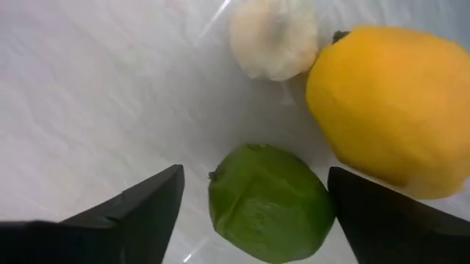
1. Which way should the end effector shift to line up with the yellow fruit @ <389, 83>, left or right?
right
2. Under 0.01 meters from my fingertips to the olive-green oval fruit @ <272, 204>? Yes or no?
no
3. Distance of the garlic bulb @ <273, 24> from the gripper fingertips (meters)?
0.063 meters
